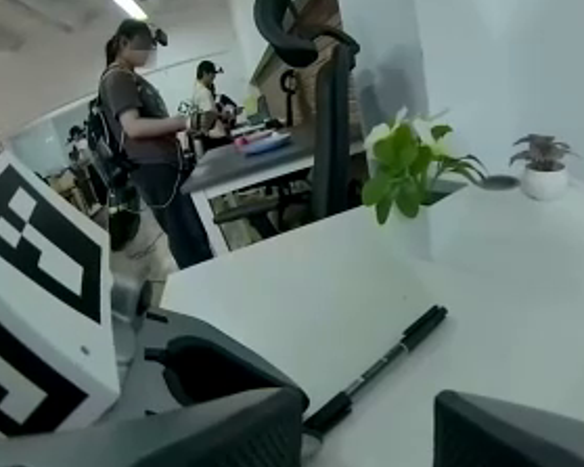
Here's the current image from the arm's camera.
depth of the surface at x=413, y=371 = 0.196 meters
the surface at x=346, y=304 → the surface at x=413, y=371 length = 0.100 meters
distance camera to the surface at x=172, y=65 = 4.216 meters
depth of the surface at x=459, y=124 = 0.551 meters
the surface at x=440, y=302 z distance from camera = 0.245 meters
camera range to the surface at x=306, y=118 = 2.440 meters
